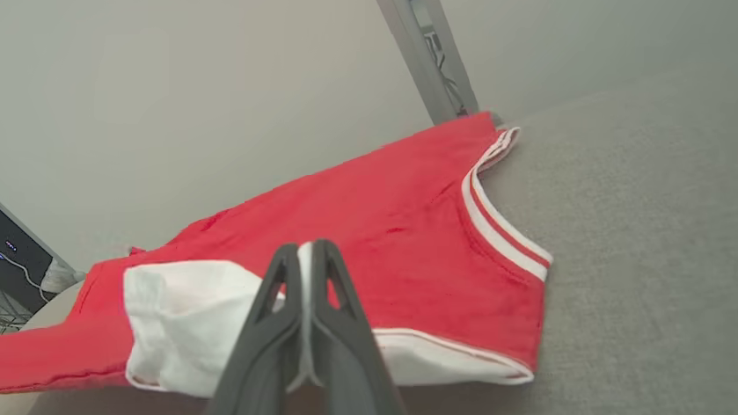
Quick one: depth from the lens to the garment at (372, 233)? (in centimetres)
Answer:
28.3 centimetres
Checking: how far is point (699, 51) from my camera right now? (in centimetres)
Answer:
58.2 centimetres
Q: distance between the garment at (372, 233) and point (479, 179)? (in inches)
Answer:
3.2 inches
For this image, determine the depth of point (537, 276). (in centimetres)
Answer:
21.2 centimetres
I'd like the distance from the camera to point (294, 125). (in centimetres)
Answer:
69.8 centimetres
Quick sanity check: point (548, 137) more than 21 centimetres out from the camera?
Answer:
Yes
